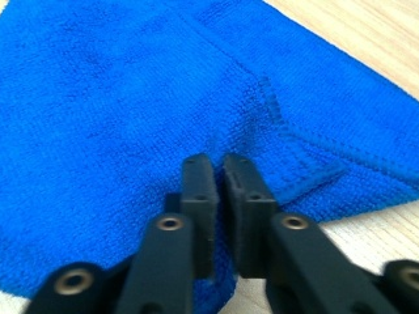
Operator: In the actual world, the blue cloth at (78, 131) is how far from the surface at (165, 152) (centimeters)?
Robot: Approximately 3.5 cm.
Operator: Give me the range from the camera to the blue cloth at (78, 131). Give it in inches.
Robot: Approximately 4.2 in.
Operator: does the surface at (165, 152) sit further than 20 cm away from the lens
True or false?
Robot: False.
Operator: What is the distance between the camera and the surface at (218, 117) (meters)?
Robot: Approximately 0.115 m.
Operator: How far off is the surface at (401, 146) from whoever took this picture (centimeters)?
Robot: Approximately 11.7 cm.
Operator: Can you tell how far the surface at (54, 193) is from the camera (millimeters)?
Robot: Approximately 91 mm.
